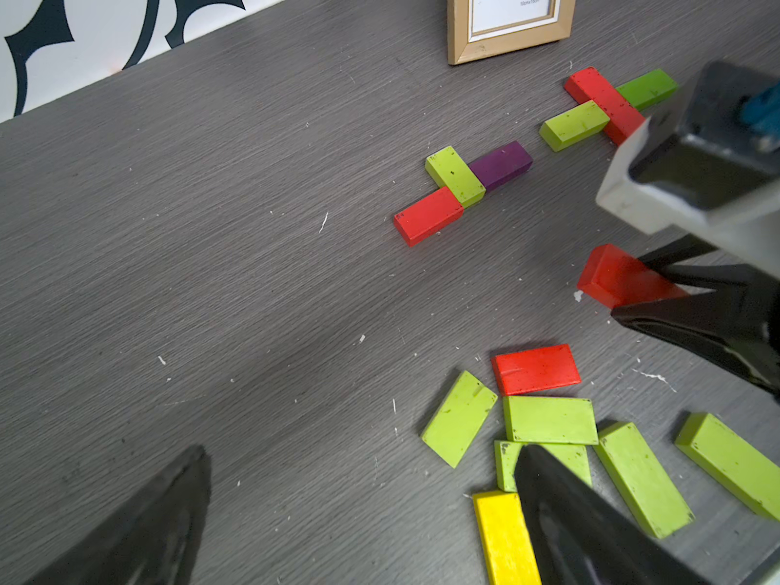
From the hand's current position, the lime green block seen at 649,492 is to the right.
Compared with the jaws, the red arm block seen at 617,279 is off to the right.
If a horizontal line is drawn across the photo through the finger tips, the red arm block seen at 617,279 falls above it.
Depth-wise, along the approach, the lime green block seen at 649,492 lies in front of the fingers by 7.3 centimetres.
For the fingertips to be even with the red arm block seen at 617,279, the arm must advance 11.7 centimetres.
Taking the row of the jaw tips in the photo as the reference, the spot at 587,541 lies below it.
